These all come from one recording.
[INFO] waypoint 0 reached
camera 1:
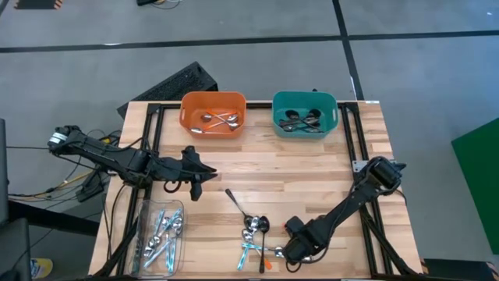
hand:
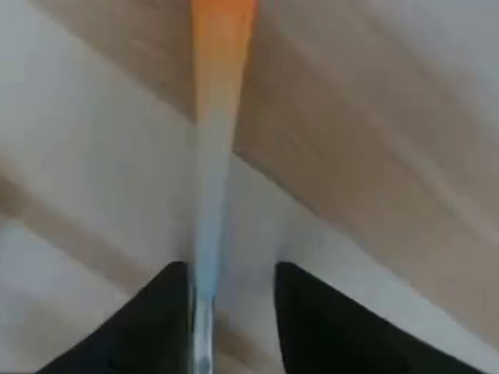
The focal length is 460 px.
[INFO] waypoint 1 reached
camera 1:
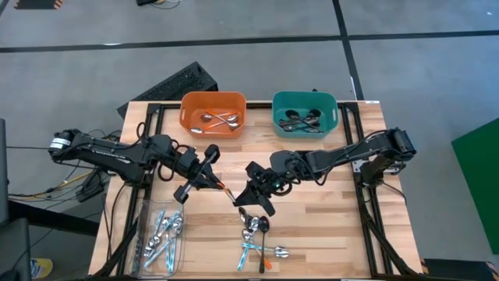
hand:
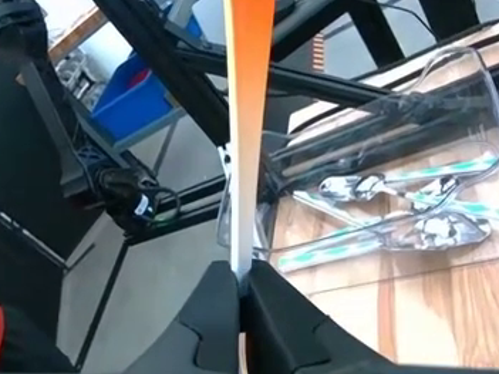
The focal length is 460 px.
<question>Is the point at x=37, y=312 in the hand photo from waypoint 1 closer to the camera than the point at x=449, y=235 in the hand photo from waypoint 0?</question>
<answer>No</answer>
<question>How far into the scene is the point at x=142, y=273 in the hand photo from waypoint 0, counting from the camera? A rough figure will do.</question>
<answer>11 centimeters</answer>
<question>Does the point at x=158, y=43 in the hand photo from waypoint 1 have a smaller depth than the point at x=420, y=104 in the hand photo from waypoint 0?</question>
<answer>No</answer>
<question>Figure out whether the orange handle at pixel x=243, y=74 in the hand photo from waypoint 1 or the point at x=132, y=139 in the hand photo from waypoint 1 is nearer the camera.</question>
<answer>The orange handle at pixel x=243, y=74 in the hand photo from waypoint 1</answer>
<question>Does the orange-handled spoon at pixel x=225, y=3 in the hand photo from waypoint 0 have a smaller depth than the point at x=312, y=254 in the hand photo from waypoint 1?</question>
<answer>Yes</answer>
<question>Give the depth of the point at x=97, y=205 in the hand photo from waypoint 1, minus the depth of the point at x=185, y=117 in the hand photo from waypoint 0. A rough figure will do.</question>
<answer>59 centimeters</answer>
